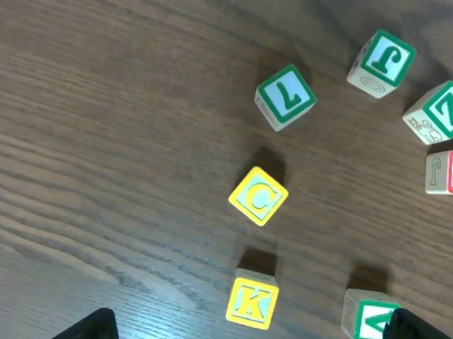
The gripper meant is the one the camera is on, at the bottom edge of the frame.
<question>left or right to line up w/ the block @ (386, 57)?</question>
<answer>Right</answer>
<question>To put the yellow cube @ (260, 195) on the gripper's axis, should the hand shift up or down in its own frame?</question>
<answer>Down</answer>
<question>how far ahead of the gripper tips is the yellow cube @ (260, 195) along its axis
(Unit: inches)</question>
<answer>5.8 inches</answer>
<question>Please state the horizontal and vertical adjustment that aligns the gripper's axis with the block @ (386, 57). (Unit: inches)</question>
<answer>Right: 3.6 inches, then up: 2.1 inches</answer>
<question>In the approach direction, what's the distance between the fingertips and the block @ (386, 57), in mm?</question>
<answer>191 millimetres</answer>
